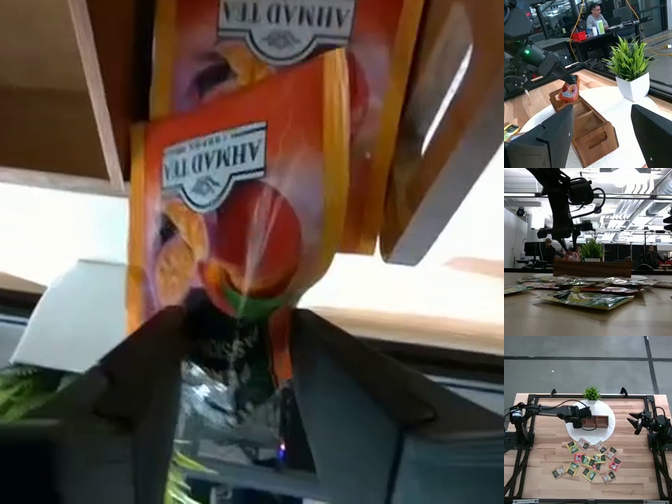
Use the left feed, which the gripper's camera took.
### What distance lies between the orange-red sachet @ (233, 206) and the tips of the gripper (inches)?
It measures 1.2 in.

